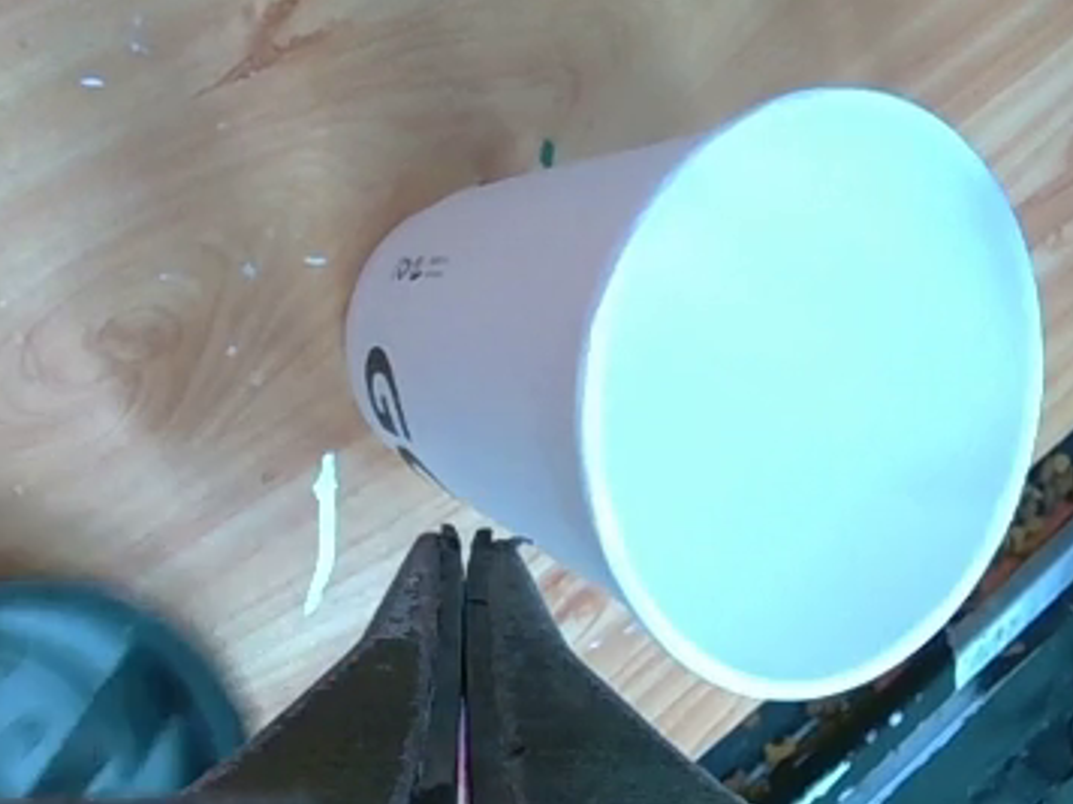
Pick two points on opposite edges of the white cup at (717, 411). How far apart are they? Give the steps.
Real span ≈ 8.2 cm
Opposite edges: (640, 152), (802, 697)
Span in the image = sqrt((802 - 640)^2 + (697 - 152)^2) = 569 px
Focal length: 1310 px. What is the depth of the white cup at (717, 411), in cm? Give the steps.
Depth = focal length * real span / span in the image = 1310 * 8.2 / 569 = 18.9 cm
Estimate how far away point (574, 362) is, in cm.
16.8
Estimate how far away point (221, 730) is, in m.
0.264
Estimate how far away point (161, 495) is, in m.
0.254
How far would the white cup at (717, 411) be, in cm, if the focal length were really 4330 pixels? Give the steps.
Depth = focal length * real span / span in the image = 4330 * 8.2 / 569 = 62.4 cm
